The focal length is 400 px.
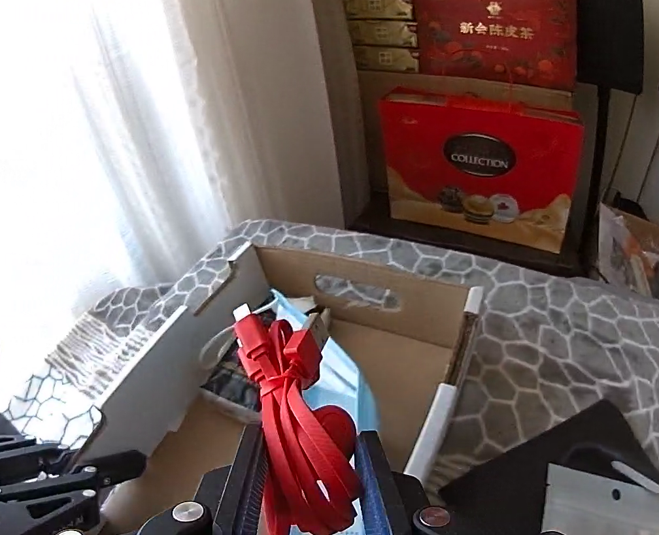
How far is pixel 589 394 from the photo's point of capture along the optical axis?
23.0 centimetres

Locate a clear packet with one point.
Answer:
(608, 526)

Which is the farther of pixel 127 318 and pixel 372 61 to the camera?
pixel 372 61

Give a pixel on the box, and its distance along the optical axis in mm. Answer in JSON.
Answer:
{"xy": [386, 355], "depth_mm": 280}

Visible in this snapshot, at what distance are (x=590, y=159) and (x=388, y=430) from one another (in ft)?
2.714

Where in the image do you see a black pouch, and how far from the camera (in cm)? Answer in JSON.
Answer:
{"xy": [575, 454], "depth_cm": 19.6}

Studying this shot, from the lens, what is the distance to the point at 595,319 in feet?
0.919

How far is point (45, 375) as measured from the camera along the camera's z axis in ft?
1.316

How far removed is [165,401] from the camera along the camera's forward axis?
24.8 centimetres

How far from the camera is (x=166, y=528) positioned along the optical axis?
62 mm

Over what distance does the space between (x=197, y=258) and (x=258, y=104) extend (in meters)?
0.230

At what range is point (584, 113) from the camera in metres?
0.706

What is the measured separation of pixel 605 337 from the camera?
26.5 cm

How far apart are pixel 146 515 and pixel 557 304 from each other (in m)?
0.348

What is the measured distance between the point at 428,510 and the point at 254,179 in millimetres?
449

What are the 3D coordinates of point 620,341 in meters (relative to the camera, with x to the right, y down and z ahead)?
(0.236, 0.048, 0.259)

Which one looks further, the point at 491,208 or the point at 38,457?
the point at 491,208

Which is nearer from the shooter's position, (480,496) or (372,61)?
(480,496)

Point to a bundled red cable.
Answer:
[301, 422]

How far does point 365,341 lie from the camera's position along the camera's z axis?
0.294m

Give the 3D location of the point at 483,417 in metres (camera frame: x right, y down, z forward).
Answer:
(0.101, 0.093, 0.233)
